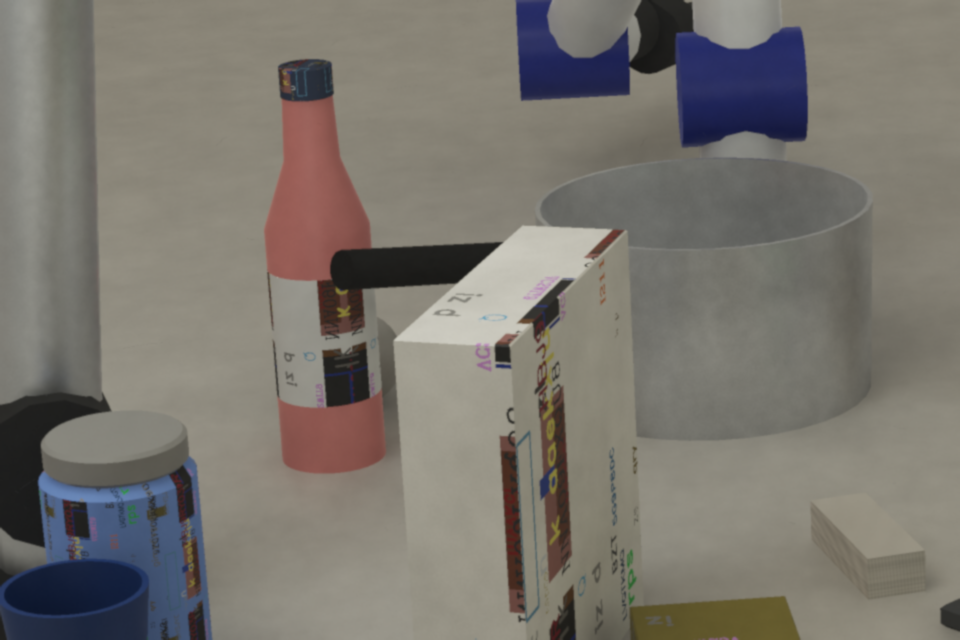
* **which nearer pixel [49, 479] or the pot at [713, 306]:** pixel [49, 479]
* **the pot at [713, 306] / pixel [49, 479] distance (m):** 0.46
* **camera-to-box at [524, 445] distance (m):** 1.36
